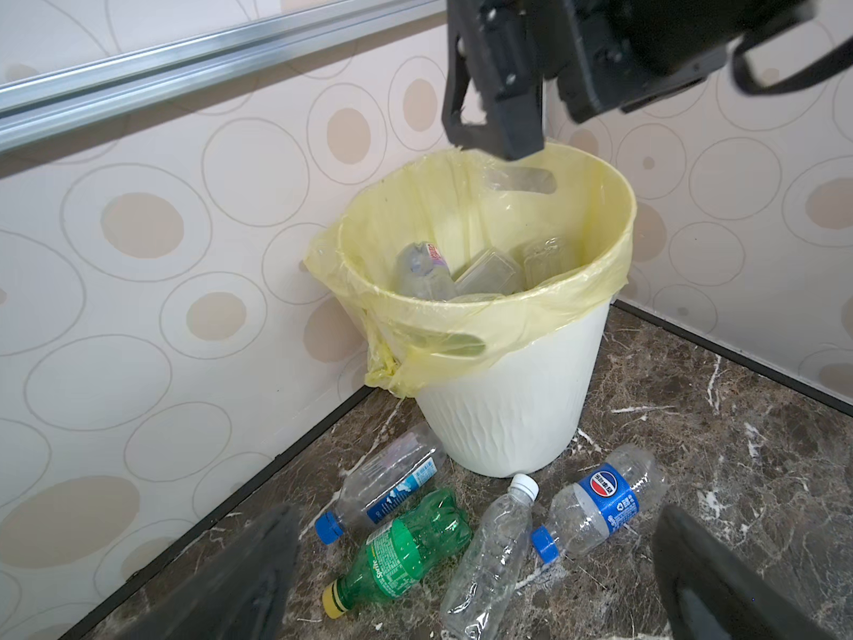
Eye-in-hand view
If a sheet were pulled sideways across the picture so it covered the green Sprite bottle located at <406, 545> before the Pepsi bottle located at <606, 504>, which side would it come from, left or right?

Left

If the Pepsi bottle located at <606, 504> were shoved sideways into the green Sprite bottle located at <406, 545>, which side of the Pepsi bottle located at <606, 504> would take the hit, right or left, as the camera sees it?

Left

